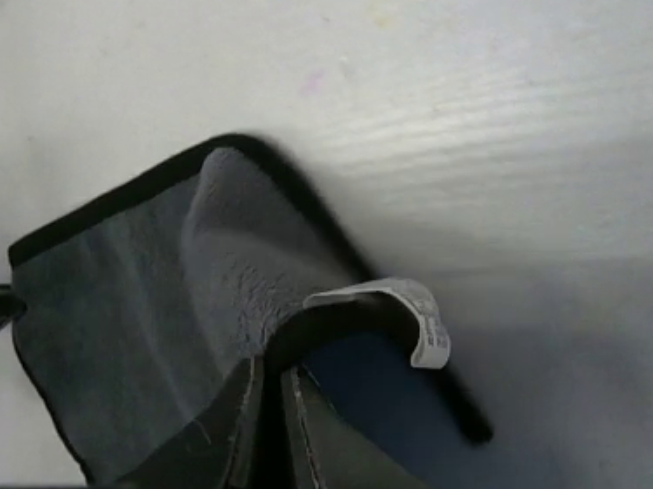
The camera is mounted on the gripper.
* **the spot at pixel (309, 388) depth value (m):** 0.121
* **the spot at pixel (314, 442) depth value (m):** 0.094
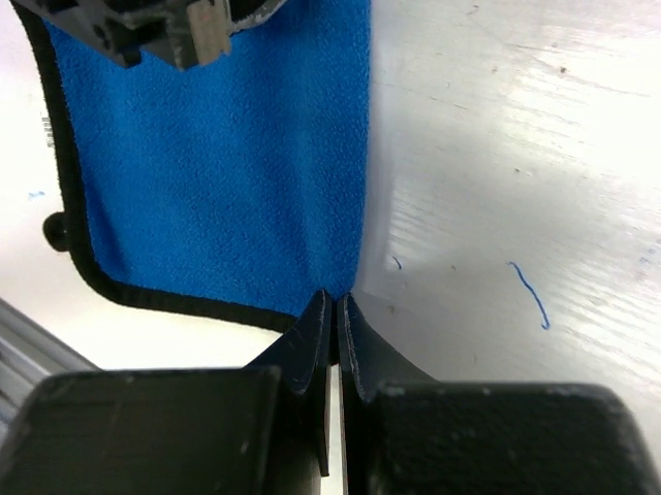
* **the spot at pixel (178, 208) depth value (m):** 0.169
* **the spot at pixel (24, 37) depth value (m):** 0.211
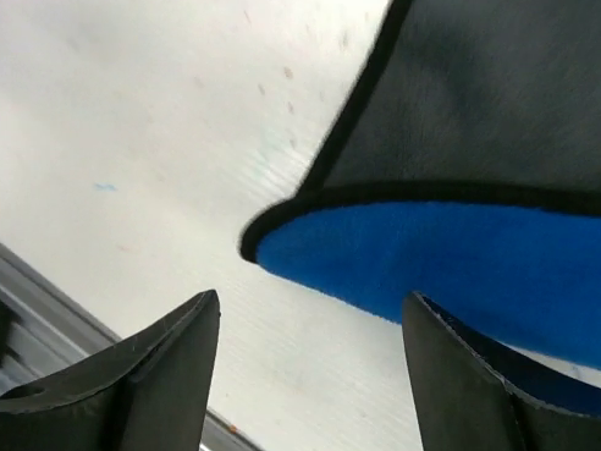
* **the spot at pixel (71, 235) depth value (m):** 0.310
* **the spot at pixel (389, 346) depth value (m):** 0.230
